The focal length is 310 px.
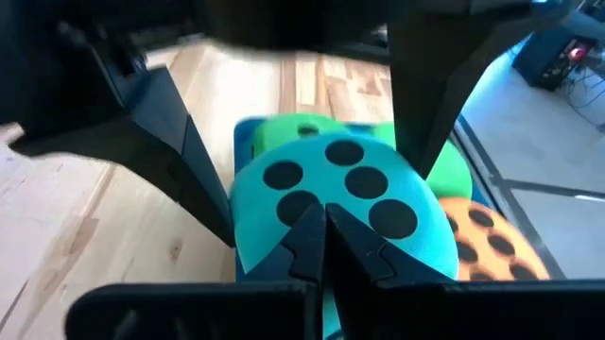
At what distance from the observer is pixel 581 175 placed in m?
1.90

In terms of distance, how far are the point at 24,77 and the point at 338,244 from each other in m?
0.08

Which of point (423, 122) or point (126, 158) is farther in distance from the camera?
point (423, 122)

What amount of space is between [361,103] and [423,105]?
0.31 metres

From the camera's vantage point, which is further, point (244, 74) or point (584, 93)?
point (584, 93)

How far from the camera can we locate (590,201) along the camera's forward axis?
1.73 m

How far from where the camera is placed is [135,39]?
0.08 m

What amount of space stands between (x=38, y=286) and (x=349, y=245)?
8.77 inches

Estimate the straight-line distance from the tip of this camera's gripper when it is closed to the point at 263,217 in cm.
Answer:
2.6

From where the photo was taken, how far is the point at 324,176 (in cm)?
12.7

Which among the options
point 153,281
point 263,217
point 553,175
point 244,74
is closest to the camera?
point 263,217

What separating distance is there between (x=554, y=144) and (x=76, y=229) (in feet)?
8.87

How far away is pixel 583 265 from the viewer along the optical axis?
139.5 centimetres

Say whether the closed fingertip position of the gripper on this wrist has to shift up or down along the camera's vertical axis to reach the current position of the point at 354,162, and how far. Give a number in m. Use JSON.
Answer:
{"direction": "up", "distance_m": 0.021}

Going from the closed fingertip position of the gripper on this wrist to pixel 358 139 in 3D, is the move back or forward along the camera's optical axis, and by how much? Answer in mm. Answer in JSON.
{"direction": "forward", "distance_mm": 33}

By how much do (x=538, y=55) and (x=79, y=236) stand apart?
3.39m

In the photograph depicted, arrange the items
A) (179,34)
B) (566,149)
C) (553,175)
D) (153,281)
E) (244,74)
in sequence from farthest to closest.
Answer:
1. (566,149)
2. (553,175)
3. (244,74)
4. (153,281)
5. (179,34)

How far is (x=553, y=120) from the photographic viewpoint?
2.36 meters

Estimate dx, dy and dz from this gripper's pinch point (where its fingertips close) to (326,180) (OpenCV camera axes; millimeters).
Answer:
(0, -13, 16)

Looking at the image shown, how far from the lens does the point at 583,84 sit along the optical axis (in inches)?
100.77

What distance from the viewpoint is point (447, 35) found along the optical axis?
99mm

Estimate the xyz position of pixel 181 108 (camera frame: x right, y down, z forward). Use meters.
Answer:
(-0.045, -0.023, 0.115)

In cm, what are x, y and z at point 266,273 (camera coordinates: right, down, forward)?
(-0.7, 2.1, 6.1)

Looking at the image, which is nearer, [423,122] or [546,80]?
[423,122]

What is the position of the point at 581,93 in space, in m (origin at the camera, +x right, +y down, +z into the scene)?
(2.346, -0.628, 2.545)

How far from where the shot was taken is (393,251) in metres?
0.07
